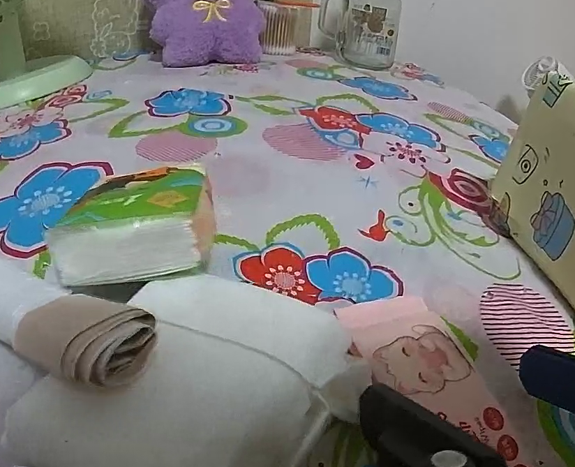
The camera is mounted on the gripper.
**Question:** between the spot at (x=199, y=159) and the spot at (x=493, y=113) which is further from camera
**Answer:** Between the spot at (x=199, y=159) and the spot at (x=493, y=113), the more distant from the lens is the spot at (x=493, y=113).

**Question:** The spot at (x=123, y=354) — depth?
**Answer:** Looking through the camera, the spot at (x=123, y=354) is about 10.8 centimeters away.

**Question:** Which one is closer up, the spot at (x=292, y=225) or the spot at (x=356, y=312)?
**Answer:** The nearer to the camera, of the spot at (x=292, y=225) and the spot at (x=356, y=312), is the spot at (x=356, y=312).

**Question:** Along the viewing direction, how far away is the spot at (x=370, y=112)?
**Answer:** The picture puts the spot at (x=370, y=112) at a depth of 38.6 centimeters.

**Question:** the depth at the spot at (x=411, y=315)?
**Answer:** The range from the camera to the spot at (x=411, y=315) is 15.7 centimeters.

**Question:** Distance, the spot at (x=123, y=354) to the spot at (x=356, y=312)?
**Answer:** Straight-line distance, the spot at (x=123, y=354) to the spot at (x=356, y=312): 8.5 centimeters.

